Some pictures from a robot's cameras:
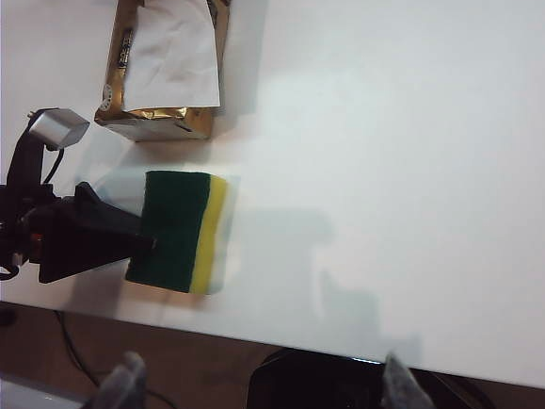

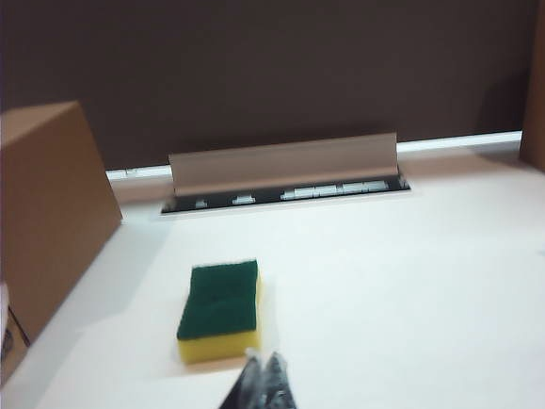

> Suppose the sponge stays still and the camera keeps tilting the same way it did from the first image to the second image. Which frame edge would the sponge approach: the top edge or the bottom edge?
the bottom edge
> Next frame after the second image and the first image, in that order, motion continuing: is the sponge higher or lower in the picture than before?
higher
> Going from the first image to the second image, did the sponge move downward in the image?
yes
